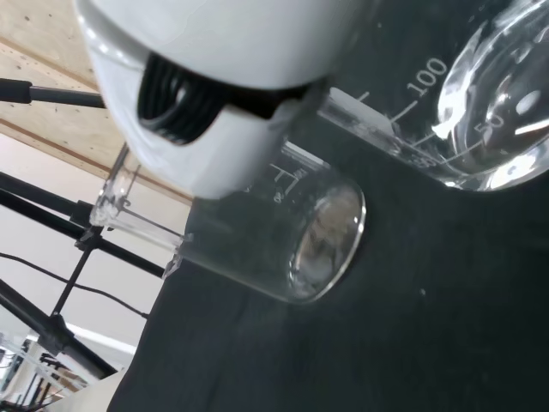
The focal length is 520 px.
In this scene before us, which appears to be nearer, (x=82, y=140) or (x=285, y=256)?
(x=285, y=256)

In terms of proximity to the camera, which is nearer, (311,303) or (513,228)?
(513,228)

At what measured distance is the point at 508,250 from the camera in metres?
0.14

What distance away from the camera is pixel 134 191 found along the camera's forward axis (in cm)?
20.1

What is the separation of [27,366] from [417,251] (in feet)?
11.29

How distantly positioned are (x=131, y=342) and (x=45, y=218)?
1.46 m

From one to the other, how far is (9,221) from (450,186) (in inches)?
77.88

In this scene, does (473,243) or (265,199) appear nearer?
(473,243)

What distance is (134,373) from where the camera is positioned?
449 mm

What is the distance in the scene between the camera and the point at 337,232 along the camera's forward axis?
228 mm

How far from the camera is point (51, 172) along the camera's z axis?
6.300 ft

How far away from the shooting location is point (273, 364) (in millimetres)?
231

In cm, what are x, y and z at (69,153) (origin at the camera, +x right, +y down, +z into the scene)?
(-73.7, -19.2, 187.6)

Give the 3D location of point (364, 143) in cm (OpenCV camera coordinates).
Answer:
(4.1, -3.0, 24.9)

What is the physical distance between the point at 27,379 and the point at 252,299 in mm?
3424

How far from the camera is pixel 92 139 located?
1787 millimetres

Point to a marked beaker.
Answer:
[480,112]

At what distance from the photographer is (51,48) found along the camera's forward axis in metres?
1.48
